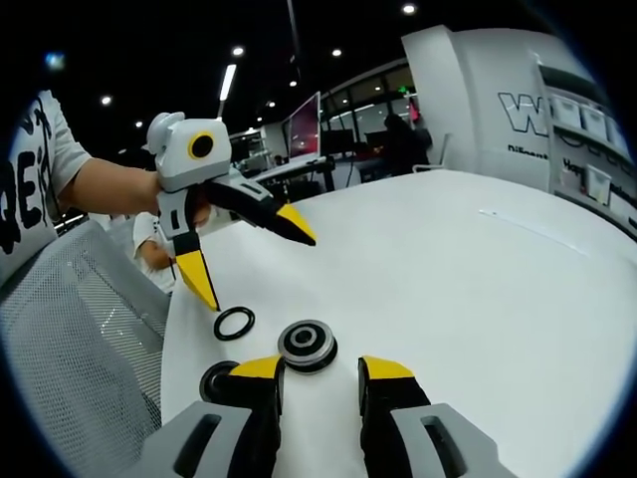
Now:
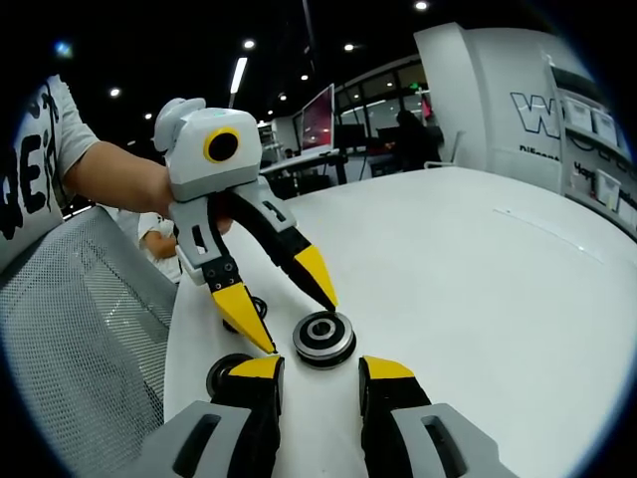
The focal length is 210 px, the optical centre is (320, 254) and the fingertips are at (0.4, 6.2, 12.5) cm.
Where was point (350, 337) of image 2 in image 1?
[331, 343]
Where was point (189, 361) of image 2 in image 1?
[184, 369]
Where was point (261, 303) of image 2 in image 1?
[249, 312]
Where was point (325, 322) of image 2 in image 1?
[307, 330]
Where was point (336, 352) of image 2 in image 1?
[318, 358]
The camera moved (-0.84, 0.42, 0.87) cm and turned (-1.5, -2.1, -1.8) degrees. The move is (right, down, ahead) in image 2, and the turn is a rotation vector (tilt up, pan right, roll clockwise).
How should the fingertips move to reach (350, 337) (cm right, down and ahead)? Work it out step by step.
Same point in image 1: (331, 343)
Lens distortion: too large to triangulate
Estimated depth ~ 13.1 cm
Right of the camera ~ 2.0 cm
Down from the camera ~ 5.5 cm
From the fingertips = (right, down, depth) - fingertips = (2.0, 5.5, 13.1) - (0.4, 6.2, 12.5) = (1.6, -0.7, 0.6) cm
Between the fingers? maybe
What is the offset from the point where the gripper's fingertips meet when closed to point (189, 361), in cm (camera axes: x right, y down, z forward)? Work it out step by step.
Same point in image 1: (184, 369)
Lens distortion: too large to triangulate
Estimated depth ~ 14.0 cm
Right of the camera ~ -11.4 cm
Down from the camera ~ 9.4 cm
From the fingertips = (right, down, depth) - fingertips = (-11.4, 9.4, 14.0) - (0.4, 6.2, 12.5) = (-11.8, 3.2, 1.5) cm
Between the fingers? no
